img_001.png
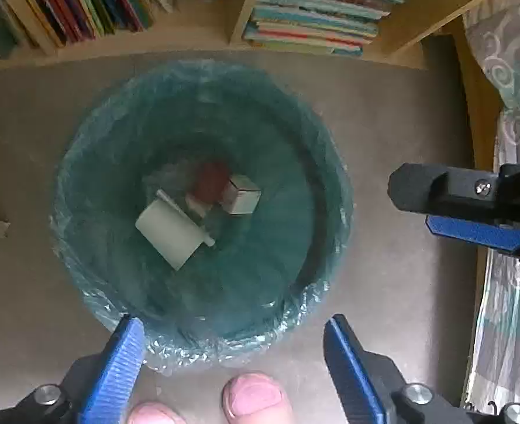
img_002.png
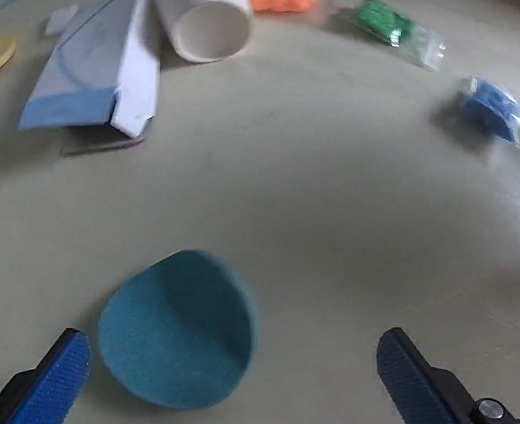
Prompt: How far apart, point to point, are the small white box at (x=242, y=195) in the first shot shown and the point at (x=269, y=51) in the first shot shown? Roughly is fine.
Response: roughly 28 cm

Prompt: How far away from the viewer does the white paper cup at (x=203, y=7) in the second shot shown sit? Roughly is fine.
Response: roughly 19 cm

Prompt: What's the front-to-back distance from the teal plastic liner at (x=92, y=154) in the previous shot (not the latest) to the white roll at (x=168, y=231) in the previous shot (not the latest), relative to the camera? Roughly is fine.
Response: roughly 19 cm

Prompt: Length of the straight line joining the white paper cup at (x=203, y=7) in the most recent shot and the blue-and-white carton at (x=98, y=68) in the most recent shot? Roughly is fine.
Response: roughly 7 cm

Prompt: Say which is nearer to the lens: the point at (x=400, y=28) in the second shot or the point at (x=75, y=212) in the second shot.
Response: the point at (x=75, y=212) in the second shot

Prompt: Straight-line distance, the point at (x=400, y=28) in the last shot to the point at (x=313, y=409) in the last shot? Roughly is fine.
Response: roughly 27 cm

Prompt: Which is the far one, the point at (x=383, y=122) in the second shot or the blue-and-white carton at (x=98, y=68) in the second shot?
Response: the point at (x=383, y=122) in the second shot

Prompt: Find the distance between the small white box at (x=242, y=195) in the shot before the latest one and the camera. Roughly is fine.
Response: roughly 45 cm

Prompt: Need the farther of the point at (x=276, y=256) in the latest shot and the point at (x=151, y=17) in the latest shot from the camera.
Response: the point at (x=151, y=17) in the latest shot

